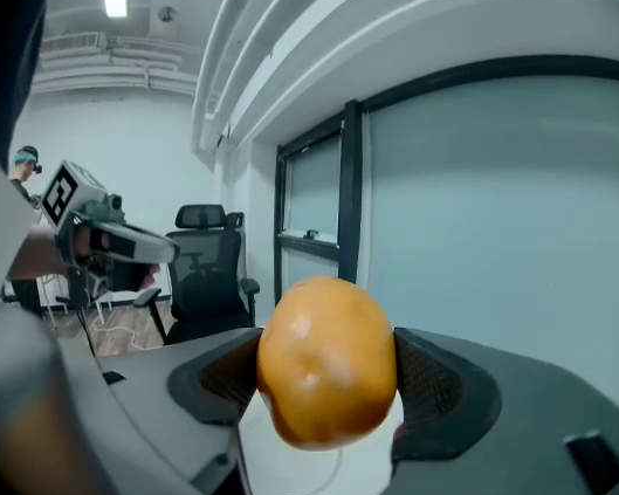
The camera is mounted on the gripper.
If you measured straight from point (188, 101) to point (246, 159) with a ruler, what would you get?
1.629 m
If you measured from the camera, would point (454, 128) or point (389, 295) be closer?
Point (454, 128)
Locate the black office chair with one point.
(208, 263)
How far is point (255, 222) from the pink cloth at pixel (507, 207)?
Pink cloth not found
